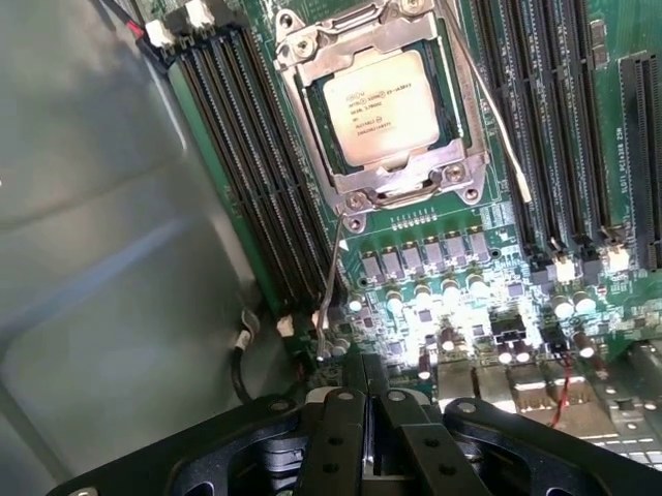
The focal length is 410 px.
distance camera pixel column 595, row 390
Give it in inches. About 7.8 in
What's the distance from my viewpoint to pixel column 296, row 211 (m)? About 0.207 m
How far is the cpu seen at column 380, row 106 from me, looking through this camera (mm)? About 172 mm
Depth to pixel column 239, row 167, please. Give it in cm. About 20.3 cm
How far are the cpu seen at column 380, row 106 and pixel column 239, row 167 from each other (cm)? About 7.6 cm
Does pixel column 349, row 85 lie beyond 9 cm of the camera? Yep
